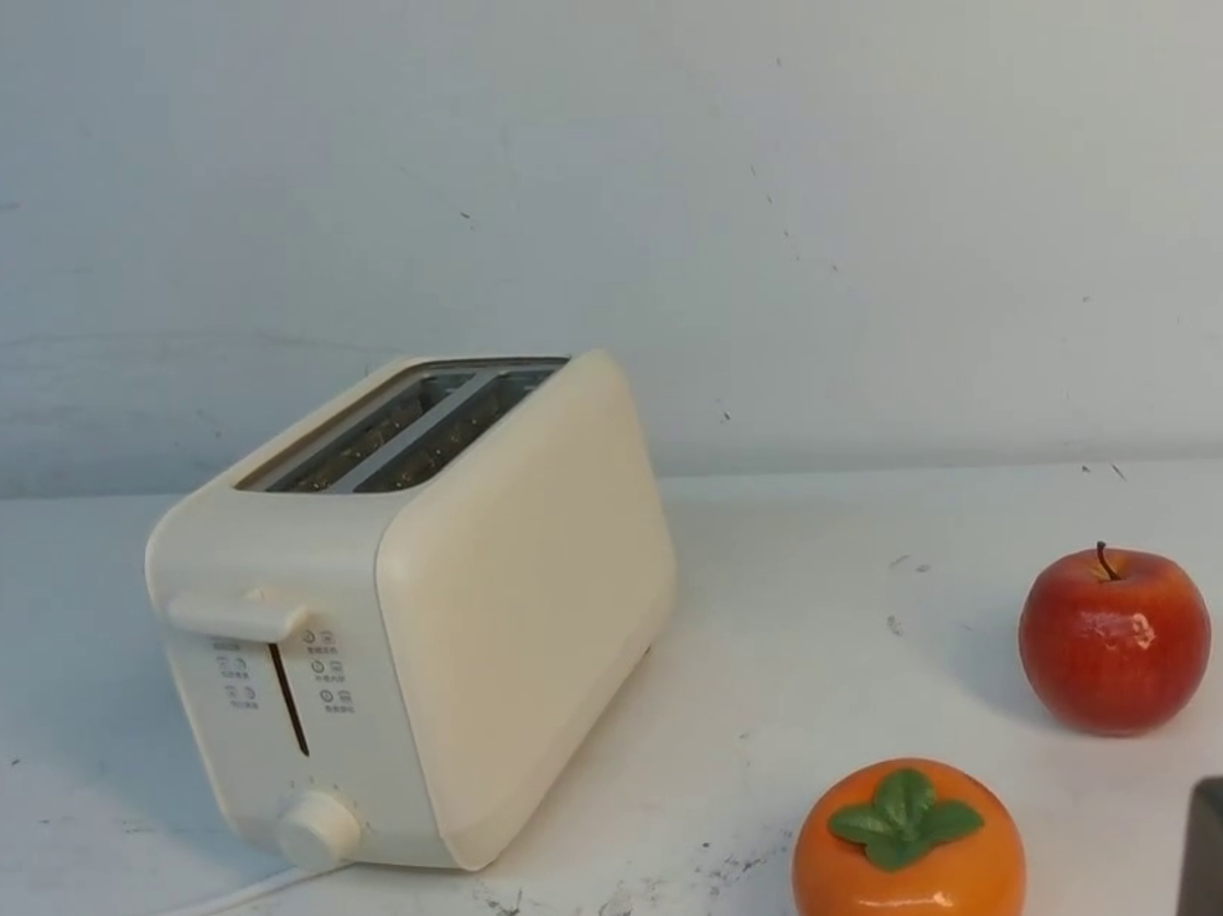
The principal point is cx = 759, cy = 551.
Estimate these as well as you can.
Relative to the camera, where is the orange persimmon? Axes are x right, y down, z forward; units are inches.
2.0, 4.1, 17.9
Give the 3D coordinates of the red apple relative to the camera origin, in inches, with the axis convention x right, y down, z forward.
5.8, 1.1, 21.9
